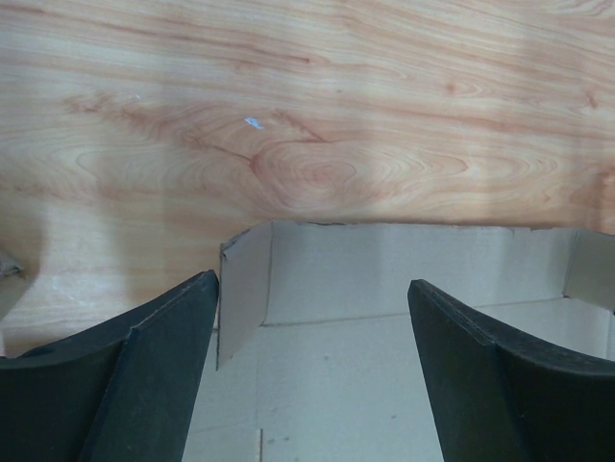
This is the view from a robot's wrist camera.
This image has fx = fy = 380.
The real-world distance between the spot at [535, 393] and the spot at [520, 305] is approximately 25.8 cm.
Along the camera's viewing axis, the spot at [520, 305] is 28.8 cm out.
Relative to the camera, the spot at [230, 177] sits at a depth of 19.7 cm.
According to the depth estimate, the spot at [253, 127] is 20.0 cm from the camera.
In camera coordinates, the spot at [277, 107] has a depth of 20.4 cm.
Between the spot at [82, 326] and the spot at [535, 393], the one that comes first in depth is the spot at [535, 393].
